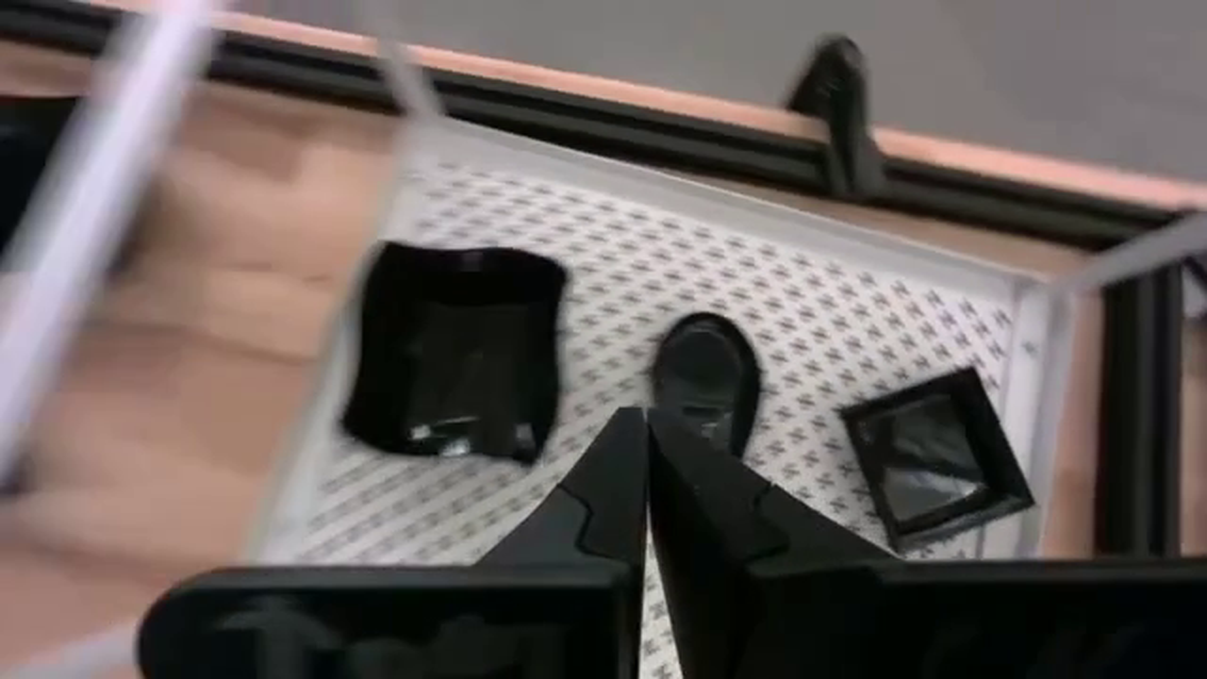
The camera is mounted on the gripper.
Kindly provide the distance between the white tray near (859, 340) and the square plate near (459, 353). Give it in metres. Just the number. 0.183
